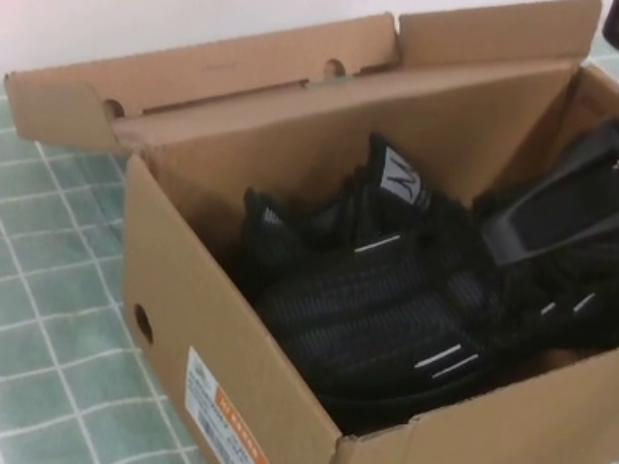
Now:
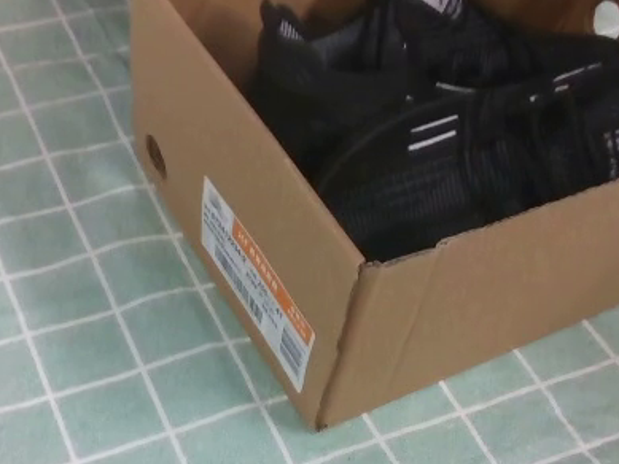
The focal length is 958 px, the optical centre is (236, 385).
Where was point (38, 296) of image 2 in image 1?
[25, 454]
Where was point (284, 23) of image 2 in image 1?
[267, 210]
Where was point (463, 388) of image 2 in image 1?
out of view
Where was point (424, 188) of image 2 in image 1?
[397, 363]
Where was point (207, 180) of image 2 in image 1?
[192, 350]
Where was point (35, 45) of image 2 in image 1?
[34, 216]
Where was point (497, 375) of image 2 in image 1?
out of view
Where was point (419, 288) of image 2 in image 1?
[393, 462]
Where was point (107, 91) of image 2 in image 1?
[99, 260]
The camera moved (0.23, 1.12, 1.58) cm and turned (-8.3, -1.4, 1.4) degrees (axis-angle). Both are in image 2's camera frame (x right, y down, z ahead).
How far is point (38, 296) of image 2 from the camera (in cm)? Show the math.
Match in image 1: (25, 454)
Lens distortion: small
Without the rotation = (25, 454) rotated by (8.3, 1.4, -1.4) degrees = (50, 320)
Disparity in y = 320 - 296 = 24 px
Pixels from centre = 320 - 385 = -65 px
Depth = (focal length × move down - pixels from centre × move ahead) / disparity = (958 × 1.12 - (-65) × 1.58) / 24 = (1072.96 - (-102.7)) / 24 = 1175.66 / 24 = 49.0 cm
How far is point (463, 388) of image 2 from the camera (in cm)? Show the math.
Match in image 1: out of view, so can't triangulate
Depth ≈ 48.8 cm
